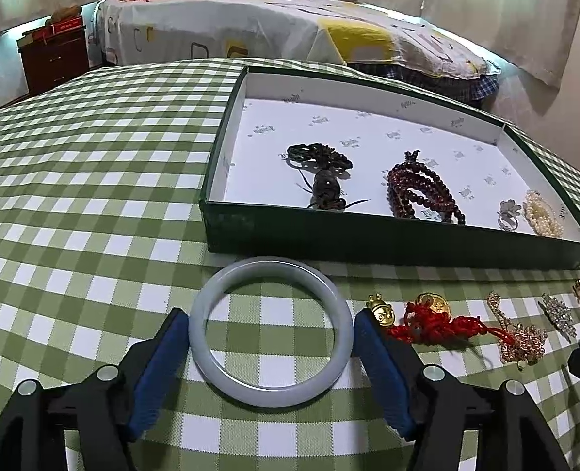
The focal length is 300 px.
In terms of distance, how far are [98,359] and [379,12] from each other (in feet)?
6.198

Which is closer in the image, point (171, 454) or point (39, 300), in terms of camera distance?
point (171, 454)

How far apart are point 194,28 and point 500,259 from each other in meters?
0.855

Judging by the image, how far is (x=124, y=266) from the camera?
133 mm

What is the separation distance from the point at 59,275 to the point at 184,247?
0.238 feet

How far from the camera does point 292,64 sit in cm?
41.1

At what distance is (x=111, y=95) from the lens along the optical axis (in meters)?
0.277

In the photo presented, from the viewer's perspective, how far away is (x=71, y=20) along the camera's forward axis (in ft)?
3.589

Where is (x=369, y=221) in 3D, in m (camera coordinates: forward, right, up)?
(0.130, 0.035, 0.006)

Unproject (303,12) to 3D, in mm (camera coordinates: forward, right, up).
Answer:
(504, 36, 472)

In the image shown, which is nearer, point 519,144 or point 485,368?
point 485,368

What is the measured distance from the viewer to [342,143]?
0.236 m

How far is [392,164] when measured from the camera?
226 millimetres

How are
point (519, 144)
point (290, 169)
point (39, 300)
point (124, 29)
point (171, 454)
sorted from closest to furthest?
point (171, 454), point (39, 300), point (290, 169), point (519, 144), point (124, 29)

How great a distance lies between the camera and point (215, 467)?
0.267ft

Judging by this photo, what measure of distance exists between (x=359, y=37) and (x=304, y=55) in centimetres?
12.7

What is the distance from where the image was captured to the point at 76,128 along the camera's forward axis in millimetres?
221
